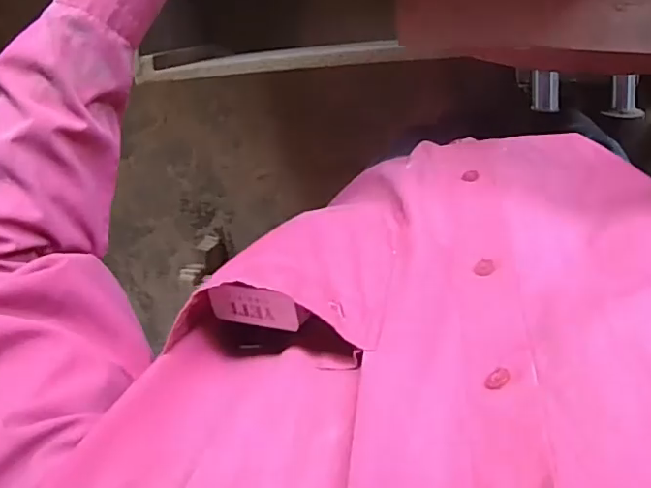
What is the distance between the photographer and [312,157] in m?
1.624

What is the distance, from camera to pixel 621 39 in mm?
403

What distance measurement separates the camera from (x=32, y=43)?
0.348 meters

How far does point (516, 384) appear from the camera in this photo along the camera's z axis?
248 millimetres
